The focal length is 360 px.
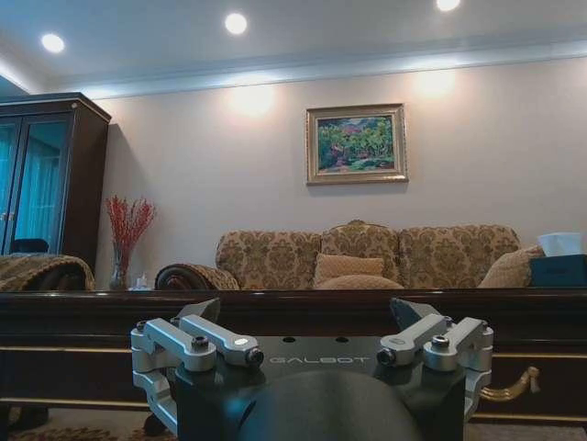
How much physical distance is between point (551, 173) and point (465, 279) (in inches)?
47.96

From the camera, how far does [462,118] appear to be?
2915 millimetres

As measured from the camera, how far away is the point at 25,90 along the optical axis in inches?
128.72

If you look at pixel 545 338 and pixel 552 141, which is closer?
pixel 545 338

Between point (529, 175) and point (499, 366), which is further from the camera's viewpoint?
point (529, 175)

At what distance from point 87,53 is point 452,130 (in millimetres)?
3197

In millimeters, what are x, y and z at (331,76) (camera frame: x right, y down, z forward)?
(358, -1296, 3150)

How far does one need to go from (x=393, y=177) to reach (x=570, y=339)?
7.881 feet

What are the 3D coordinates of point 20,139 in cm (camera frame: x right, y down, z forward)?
(-221.4, -70.5, 292.7)

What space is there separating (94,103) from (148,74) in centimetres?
58.3

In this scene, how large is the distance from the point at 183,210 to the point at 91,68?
1.678 m

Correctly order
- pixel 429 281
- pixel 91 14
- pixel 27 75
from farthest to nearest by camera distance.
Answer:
pixel 27 75
pixel 91 14
pixel 429 281

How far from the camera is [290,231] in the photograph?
292.6cm

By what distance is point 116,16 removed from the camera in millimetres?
2738

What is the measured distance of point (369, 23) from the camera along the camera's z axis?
2836 mm

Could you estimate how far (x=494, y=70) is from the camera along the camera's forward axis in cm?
296.0

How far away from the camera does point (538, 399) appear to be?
0.571 metres

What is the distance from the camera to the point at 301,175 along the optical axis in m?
3.006

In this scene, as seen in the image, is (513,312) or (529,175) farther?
(529,175)

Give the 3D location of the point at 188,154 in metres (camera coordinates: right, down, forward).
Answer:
(-0.900, -0.618, 3.181)

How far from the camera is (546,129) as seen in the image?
2810mm

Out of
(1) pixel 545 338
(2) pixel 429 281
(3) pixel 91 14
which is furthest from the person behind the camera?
(3) pixel 91 14

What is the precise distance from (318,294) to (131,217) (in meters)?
2.777
